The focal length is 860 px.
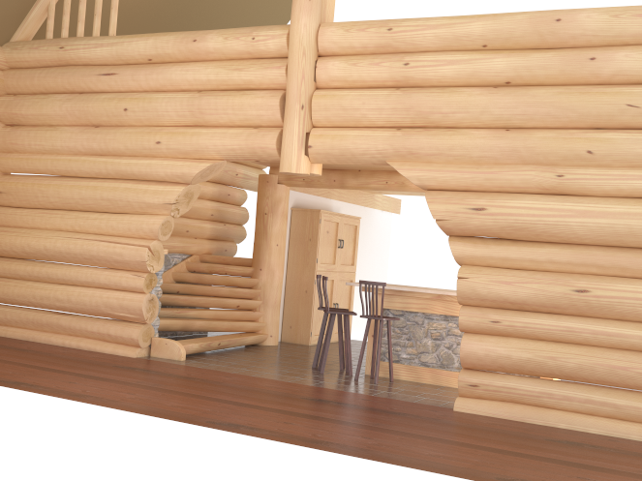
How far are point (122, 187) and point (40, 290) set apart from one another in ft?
6.69

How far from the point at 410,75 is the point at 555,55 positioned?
166 cm

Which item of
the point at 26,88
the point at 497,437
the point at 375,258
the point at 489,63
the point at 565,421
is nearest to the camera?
the point at 497,437

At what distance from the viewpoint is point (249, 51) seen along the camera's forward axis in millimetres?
11180

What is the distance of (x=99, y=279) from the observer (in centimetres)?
1195

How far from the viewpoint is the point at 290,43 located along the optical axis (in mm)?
10753

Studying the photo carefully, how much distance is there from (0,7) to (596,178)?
28.7 ft

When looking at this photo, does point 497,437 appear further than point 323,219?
No

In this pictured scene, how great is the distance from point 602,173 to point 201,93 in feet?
17.2

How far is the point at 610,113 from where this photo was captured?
361 inches

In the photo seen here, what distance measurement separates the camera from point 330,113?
10574 millimetres

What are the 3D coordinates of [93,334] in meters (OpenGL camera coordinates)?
(-3.21, -1.32, -11.96)

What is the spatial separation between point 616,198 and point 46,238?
7.76 metres

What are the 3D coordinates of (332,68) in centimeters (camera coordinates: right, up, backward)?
(14, 212, -1062)

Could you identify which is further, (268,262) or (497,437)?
(268,262)

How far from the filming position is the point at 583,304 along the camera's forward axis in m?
9.15

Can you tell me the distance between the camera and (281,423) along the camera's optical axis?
8.02m

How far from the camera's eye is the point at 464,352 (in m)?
9.65

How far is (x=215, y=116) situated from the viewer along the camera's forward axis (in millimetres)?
11298

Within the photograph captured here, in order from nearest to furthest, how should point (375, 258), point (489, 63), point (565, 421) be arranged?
point (565, 421), point (489, 63), point (375, 258)

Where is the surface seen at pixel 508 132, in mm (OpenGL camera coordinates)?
(2082, 1203, -9666)

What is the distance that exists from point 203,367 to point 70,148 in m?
3.81

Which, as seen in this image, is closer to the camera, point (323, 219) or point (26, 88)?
point (26, 88)
